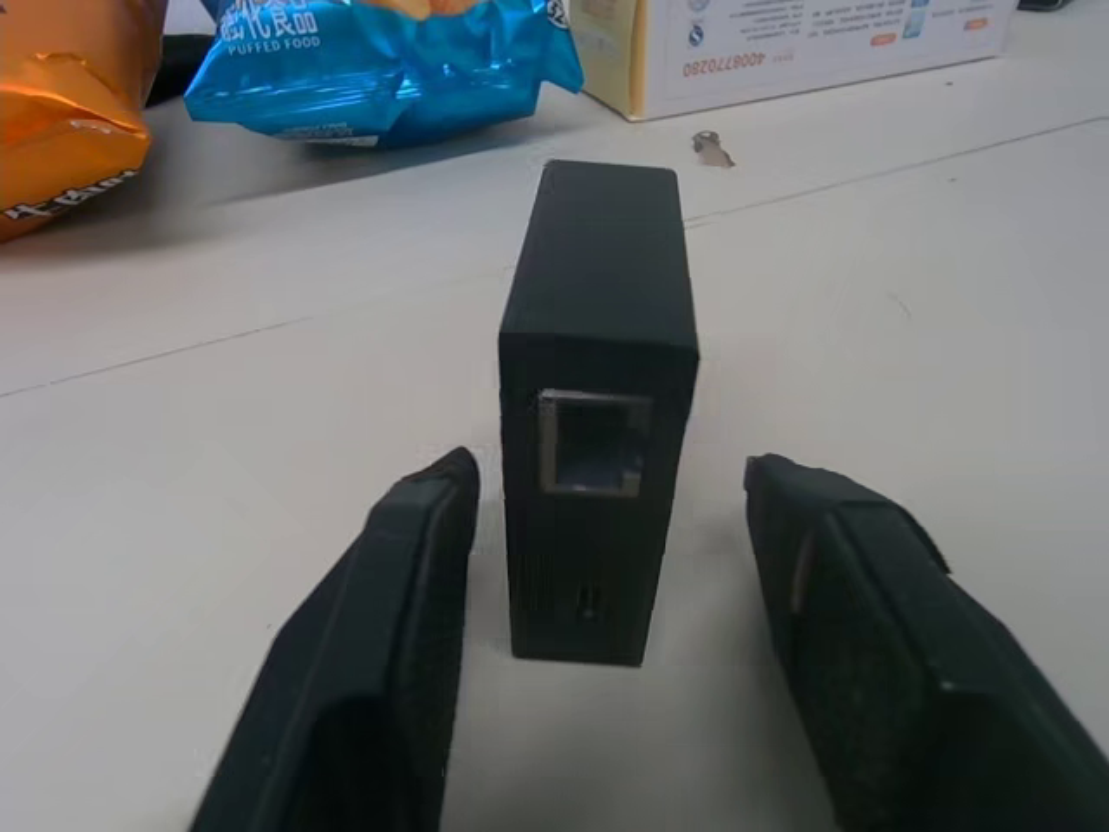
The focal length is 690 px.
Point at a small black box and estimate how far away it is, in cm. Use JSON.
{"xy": [598, 399], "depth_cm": 7.1}
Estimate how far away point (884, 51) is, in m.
0.303
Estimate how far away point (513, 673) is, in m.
0.095
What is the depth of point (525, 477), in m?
0.081
